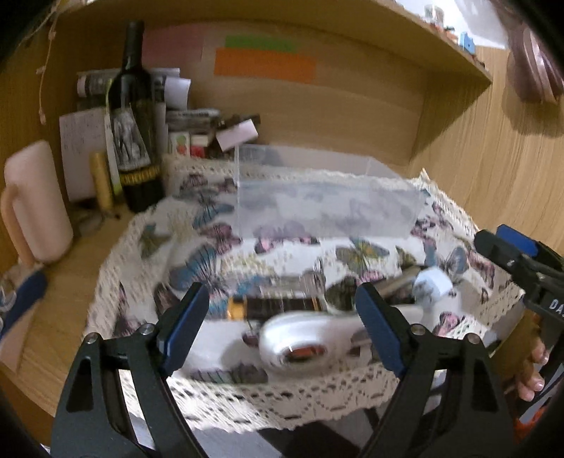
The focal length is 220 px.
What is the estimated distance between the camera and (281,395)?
11.1 cm

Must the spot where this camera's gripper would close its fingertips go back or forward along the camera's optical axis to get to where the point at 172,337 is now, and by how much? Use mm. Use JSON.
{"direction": "back", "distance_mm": 67}

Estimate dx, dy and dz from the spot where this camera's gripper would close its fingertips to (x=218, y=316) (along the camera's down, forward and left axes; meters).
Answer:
(0.038, 0.030, 0.052)

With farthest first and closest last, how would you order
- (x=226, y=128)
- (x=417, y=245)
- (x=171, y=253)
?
(x=226, y=128)
(x=417, y=245)
(x=171, y=253)

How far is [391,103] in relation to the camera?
1.367 feet

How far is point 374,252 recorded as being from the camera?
0.836ft

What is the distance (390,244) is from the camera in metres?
0.273

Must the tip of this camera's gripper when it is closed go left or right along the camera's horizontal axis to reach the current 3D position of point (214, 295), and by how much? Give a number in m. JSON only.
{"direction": "left", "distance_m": 0.060}

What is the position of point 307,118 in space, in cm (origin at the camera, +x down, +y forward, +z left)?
(-23.5, 42.4, -5.5)

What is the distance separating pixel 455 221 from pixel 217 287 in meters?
0.480

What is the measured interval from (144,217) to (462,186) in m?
0.592

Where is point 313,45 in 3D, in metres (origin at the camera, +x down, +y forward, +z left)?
(-0.375, 0.324, -0.065)

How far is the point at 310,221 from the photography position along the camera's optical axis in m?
0.247

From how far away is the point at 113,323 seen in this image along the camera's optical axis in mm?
127

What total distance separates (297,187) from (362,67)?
385 millimetres

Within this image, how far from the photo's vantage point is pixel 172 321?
0.234 ft

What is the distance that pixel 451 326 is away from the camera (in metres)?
0.159

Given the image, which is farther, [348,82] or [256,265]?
[348,82]

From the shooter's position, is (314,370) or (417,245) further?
(417,245)

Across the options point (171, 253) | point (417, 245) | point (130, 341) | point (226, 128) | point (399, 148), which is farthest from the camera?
point (399, 148)

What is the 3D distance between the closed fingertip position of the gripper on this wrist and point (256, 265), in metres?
0.088

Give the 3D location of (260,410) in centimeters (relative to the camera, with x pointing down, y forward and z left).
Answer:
(11.6, 10.0, 1.4)

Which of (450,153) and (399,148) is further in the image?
(399,148)

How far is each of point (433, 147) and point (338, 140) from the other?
252mm

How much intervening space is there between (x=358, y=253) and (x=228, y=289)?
0.156m

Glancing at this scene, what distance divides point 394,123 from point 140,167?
21.73 inches

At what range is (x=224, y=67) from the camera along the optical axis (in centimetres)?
33.0
